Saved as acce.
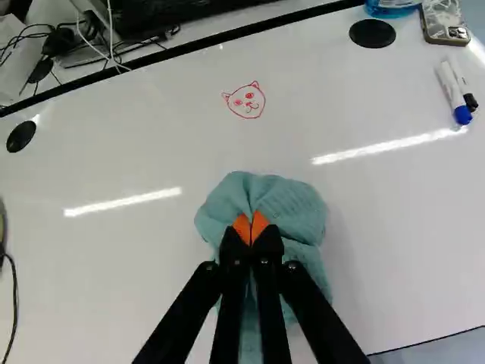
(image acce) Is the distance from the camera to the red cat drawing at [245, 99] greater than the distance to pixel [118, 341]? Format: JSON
{"value": true}
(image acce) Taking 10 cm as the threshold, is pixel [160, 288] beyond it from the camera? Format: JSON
{"value": true}
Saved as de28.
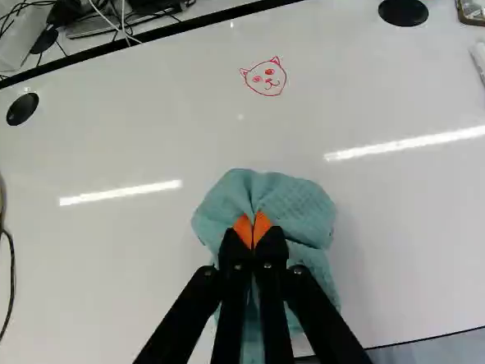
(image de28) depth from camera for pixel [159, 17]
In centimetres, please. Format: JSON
{"value_cm": 46.9}
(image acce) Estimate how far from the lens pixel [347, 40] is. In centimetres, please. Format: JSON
{"value_cm": 36.7}
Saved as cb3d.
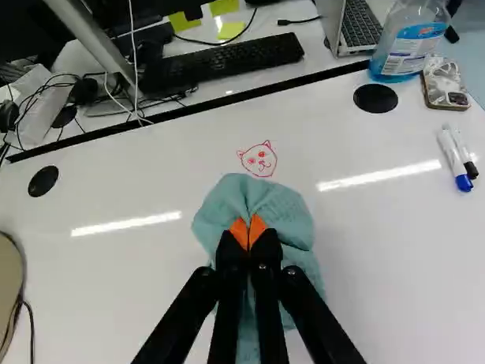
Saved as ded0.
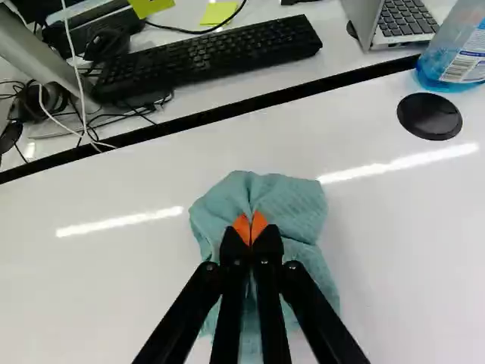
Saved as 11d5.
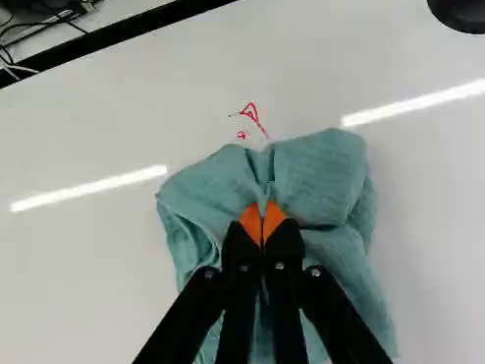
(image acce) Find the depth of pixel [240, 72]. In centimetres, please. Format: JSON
{"value_cm": 37.9}
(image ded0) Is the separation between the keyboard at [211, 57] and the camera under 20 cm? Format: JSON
{"value": false}
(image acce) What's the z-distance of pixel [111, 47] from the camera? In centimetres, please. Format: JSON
{"value_cm": 41.6}
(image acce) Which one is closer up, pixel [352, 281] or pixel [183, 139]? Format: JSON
{"value": "pixel [352, 281]"}
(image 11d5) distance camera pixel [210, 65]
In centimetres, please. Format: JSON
{"value_cm": 27.1}
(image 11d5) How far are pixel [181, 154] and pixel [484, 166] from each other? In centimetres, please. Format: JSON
{"value_cm": 29.0}
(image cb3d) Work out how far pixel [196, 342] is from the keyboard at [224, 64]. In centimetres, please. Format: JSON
{"value_cm": 60.2}
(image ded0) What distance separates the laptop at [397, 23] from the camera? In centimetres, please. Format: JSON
{"value_cm": 31.0}
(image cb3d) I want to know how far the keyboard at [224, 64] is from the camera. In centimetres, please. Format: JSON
{"value_cm": 51.2}
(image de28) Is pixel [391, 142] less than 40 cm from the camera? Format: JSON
{"value": true}
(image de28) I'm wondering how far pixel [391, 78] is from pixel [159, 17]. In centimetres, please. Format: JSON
{"value_cm": 50.9}
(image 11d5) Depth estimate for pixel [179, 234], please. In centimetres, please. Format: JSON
{"value_cm": 20.7}
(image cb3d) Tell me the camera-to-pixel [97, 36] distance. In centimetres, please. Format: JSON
{"value_cm": 40.3}
